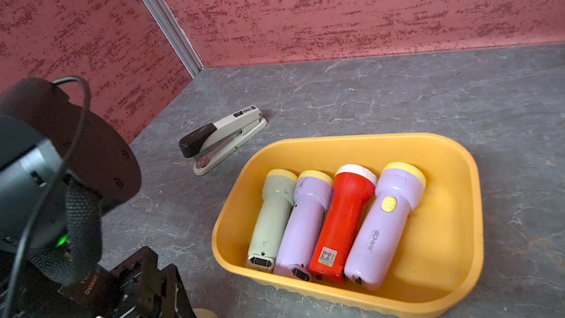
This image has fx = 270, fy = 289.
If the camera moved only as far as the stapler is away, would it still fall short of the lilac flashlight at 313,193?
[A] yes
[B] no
[B]

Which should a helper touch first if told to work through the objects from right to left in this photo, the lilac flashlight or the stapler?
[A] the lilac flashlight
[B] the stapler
[A]

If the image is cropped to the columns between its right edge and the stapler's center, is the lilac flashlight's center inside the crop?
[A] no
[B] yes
[B]

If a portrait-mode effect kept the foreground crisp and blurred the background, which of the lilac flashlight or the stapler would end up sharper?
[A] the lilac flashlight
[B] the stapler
[A]

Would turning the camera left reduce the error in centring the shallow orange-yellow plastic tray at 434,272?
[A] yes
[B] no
[B]

